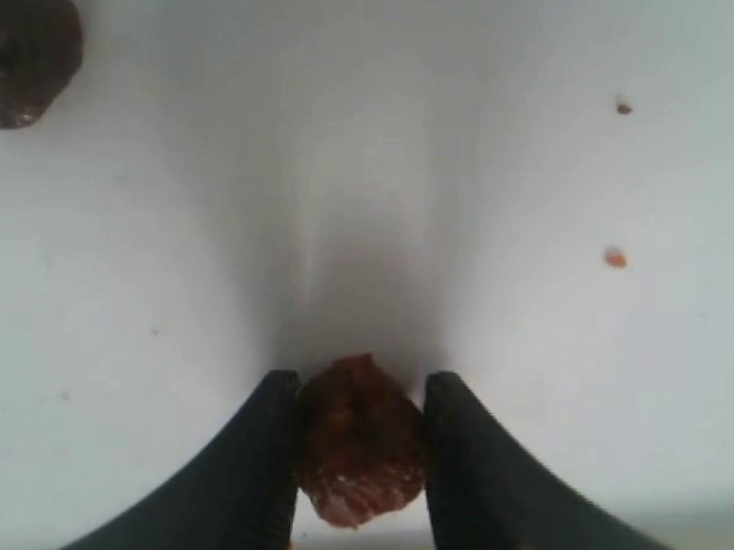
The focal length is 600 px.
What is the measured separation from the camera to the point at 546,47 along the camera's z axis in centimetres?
12.9

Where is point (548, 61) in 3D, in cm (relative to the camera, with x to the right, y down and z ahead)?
(3.9, -4.6, 12.9)

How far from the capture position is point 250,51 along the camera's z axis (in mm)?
122

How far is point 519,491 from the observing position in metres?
0.078

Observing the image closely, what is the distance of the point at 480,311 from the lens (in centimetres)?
13.1

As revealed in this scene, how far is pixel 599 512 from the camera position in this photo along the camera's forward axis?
7.4cm

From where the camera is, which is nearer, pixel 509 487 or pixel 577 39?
pixel 509 487

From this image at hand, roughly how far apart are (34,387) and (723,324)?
0.488ft

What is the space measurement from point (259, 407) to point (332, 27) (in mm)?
78

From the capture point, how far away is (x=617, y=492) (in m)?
0.137

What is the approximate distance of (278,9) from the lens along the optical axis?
0.122 meters

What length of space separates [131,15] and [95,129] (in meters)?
0.024

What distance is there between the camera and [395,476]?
0.348 feet

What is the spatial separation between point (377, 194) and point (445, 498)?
0.200 feet

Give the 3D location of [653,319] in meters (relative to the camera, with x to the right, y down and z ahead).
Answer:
(0.064, 0.010, 0.136)

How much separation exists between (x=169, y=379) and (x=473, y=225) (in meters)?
0.072

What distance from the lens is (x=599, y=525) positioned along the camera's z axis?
70mm

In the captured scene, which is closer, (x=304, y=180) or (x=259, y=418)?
(x=259, y=418)

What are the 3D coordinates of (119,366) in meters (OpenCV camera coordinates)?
(-0.051, 0.019, 0.124)

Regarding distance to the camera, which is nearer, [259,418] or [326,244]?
[259,418]

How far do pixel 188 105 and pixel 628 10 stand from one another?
0.097m
